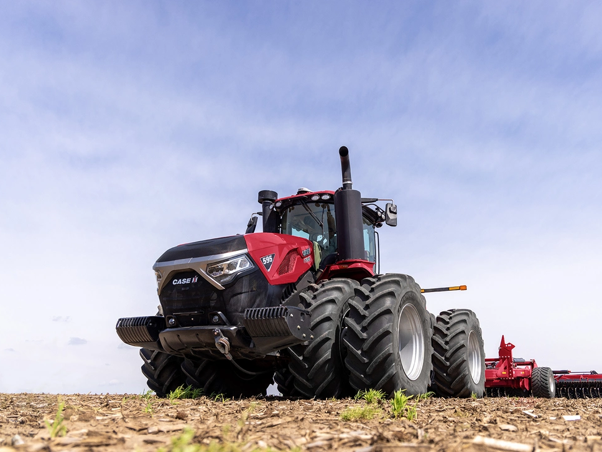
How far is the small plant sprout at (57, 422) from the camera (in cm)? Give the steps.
Edges: (59, 398), (63, 436)
True size ≈ 22.0 cm
Size in the image = sqrt((63 - 59)^2 + (436 - 398)^2) = 38 px
Focal length ≈ 530 px
Depth = focal length * true size / size in the image = 530 * 22.0 / 38 = 306.8 cm
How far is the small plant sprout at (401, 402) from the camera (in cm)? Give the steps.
Edges: (399, 389), (399, 418)
True size ≈ 23.1 cm
Size in the image = 418 - 389 = 29 px
Depth = focal length * true size / size in the image = 530 * 23.1 / 29 = 422.2 cm
